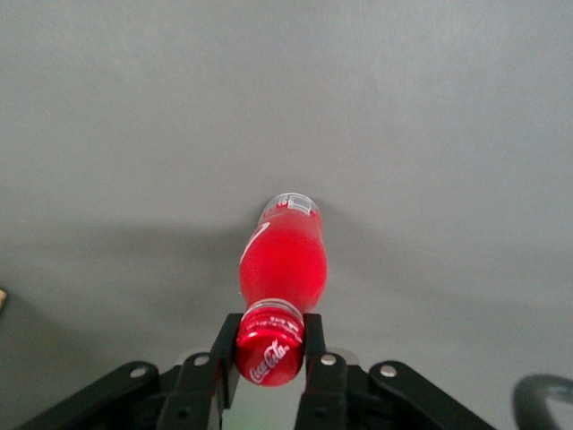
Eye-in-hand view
Question: How far away from the viewer does the spot at (47, 393) sit in metres? Answer in a sentence.
Answer: The range from the camera to the spot at (47, 393) is 0.382 m.

Question: I'm trying to tell which is farther from the camera, the spot at (312, 359) or the spot at (299, 313). Answer in a sentence.
Answer: Of the pair the spot at (312, 359) and the spot at (299, 313), the one farther out is the spot at (299, 313).

Question: Would you say the spot at (281, 220) is behind the spot at (115, 226), depth-wise, from the camera's view? Reply YES or NO.
Answer: NO.

